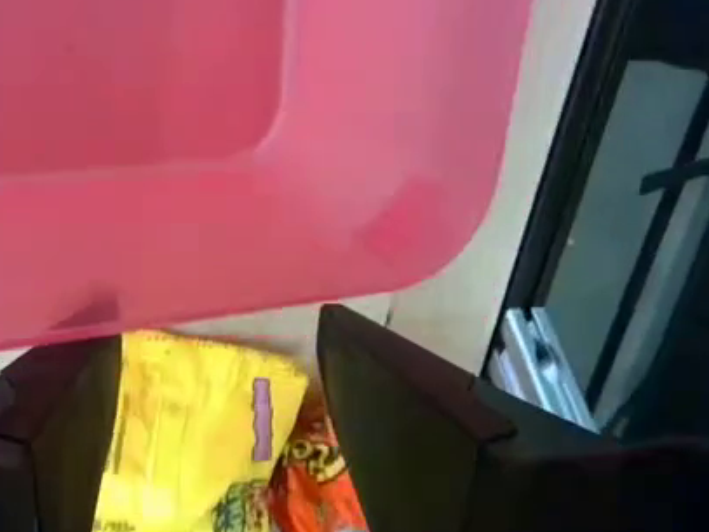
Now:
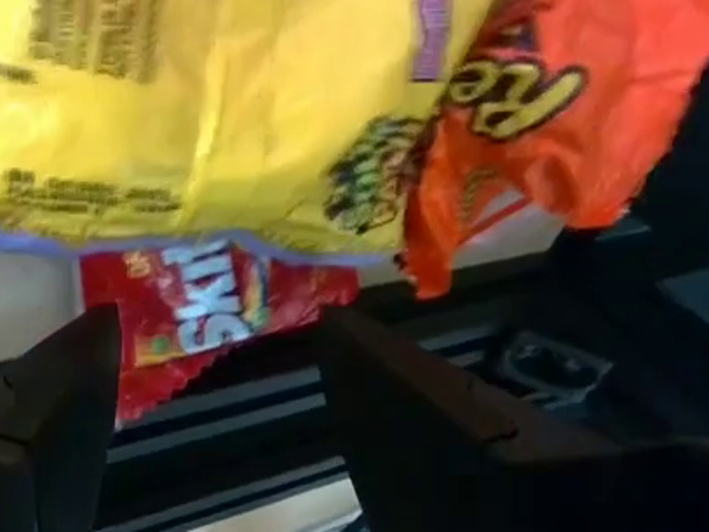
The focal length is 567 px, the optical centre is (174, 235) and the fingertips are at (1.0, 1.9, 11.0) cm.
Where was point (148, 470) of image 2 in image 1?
out of view
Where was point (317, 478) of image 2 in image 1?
out of view
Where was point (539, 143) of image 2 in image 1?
[337, 489]
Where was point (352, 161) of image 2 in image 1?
[225, 503]
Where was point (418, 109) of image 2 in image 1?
[260, 474]
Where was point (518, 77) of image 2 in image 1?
[321, 451]
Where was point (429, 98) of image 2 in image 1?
[266, 468]
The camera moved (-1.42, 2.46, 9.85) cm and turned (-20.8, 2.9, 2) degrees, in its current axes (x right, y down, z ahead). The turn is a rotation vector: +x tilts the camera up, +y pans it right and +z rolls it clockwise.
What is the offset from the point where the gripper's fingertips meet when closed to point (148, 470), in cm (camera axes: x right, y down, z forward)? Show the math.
Match in image 1: out of view, so can't triangulate
Depth by eye ≈ 14.9 cm
Right of the camera = (x - centre x) * depth / focal length = (148 - 174) * 14.9 / 567 = -0.7 cm
Down from the camera = (y - centre y) * depth / focal length = (470 - 235) * 14.9 / 567 = 6.2 cm
Offset = (right, down, depth) - fingertips = (-0.7, 6.2, 14.9) - (1.0, 1.9, 11.0) = (-1.7, 4.3, 3.9) cm
Between the fingers? no
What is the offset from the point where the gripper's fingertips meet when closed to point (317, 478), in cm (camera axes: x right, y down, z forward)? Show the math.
Match in image 1: out of view, so can't triangulate
Depth by eye ≈ 17.3 cm
Right of the camera = (x - centre x) * depth / focal length = (317 - 174) * 17.3 / 567 = 4.4 cm
Down from the camera = (y - centre y) * depth / focal length = (478 - 235) * 17.3 / 567 = 7.4 cm
Offset = (right, down, depth) - fingertips = (4.4, 7.4, 17.3) - (1.0, 1.9, 11.0) = (3.4, 5.5, 6.3) cm
Between the fingers? no
